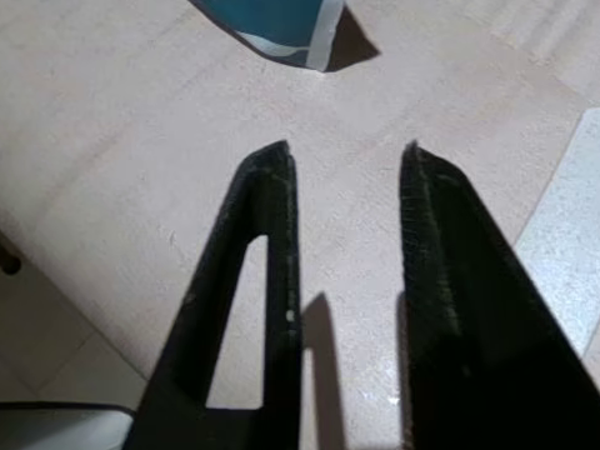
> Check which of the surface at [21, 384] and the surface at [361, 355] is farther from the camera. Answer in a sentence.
It's the surface at [21, 384].
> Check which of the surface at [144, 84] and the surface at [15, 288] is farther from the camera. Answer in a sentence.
It's the surface at [15, 288].
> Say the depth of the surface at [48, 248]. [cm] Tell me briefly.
Somewhere near 22.9 centimetres.
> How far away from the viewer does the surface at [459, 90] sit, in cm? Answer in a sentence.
It's roughly 21.7 centimetres from the lens.
